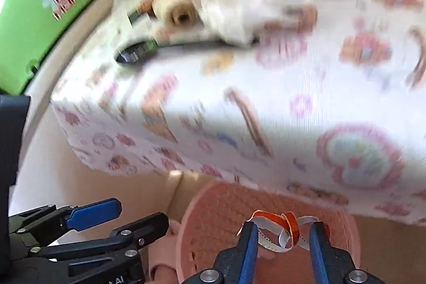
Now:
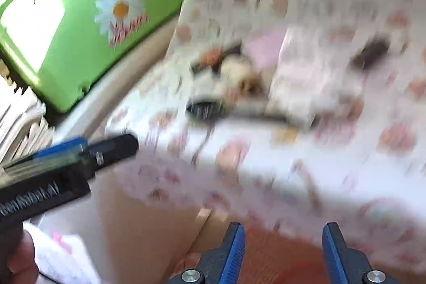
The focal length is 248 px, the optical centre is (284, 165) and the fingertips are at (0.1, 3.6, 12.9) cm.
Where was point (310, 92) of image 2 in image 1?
[243, 3]
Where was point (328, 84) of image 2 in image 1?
out of view
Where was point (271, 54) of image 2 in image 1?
out of view
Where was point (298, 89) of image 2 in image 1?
[230, 3]
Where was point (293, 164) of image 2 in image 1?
[225, 93]
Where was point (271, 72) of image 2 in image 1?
out of view
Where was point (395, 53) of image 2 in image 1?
out of view
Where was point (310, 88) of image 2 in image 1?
out of view
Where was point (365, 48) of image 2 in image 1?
out of view
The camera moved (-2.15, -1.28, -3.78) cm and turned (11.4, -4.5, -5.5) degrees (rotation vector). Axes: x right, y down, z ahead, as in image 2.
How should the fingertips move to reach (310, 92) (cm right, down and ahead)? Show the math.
Same point in image 1: (243, 3)
Lens distortion: too large to triangulate
Depth ≈ 16.5 cm
Right of the camera ≈ 1.8 cm
Down from the camera ≈ -5.0 cm
Offset = (right, down, depth) − fingertips = (1.8, -5.0, 16.5) − (0.1, 3.6, 12.9) = (1.7, -8.6, 3.6) cm
Would the fingertips close on that exact spot? no
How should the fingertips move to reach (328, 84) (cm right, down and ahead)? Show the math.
Same point in image 1: out of view, so can't triangulate
Depth ≈ 15.9 cm
Right of the camera ≈ 3.0 cm
Down from the camera ≈ -5.4 cm
Offset = (right, down, depth) − fingertips = (3.0, -5.4, 15.9) − (0.1, 3.6, 12.9) = (2.9, -9.0, 3.0) cm
Would the fingertips close on that exact spot? no
